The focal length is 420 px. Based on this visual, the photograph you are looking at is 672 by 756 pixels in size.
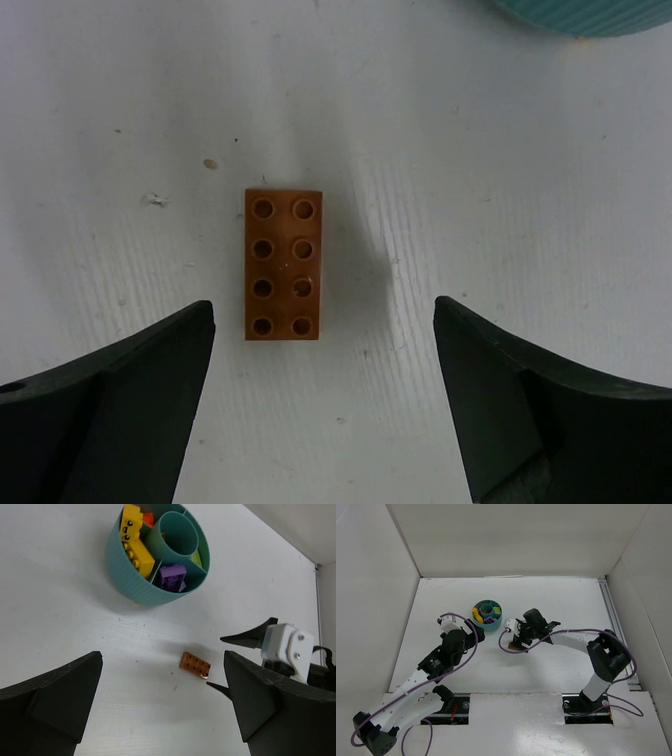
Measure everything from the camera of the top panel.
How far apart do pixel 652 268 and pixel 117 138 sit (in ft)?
0.826

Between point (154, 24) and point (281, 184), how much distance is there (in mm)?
79

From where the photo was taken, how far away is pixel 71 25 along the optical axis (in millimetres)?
157

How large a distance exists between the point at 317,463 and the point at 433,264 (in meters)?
0.108

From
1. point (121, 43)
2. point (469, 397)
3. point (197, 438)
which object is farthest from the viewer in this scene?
point (197, 438)

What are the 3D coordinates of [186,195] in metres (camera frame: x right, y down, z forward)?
(-0.063, -0.025, 0.171)

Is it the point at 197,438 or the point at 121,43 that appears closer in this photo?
the point at 121,43

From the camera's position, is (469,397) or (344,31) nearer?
(469,397)

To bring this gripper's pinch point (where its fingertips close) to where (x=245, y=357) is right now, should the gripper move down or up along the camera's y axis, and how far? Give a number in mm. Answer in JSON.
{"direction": "down", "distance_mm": 26}

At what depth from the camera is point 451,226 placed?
7.35 inches

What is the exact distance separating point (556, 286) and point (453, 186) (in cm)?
7.1

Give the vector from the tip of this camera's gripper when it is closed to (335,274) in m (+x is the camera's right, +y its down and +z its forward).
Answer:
(0.004, -0.011, 0.034)

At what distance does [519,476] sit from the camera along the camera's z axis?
0.080 meters

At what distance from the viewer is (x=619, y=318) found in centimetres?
20.4

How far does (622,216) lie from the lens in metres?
0.197

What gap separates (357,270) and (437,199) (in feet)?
0.156

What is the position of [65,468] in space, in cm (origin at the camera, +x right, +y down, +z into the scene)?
(-4.6, 3.6, 6.9)

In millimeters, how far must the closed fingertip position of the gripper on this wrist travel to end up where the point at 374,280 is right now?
43

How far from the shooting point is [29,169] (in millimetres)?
163

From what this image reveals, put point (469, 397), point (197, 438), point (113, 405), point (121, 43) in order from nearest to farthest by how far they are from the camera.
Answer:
1. point (113, 405)
2. point (469, 397)
3. point (121, 43)
4. point (197, 438)

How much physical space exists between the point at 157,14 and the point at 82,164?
66 mm

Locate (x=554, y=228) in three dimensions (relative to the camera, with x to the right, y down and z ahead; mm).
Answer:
(101, -12, 193)

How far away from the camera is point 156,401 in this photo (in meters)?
0.103

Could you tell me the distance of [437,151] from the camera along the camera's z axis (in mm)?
181

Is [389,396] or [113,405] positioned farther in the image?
[389,396]

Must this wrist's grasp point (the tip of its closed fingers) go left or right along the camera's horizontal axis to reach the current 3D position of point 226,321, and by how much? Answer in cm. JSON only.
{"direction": "left", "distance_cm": 4.3}

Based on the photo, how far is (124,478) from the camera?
0.287 feet
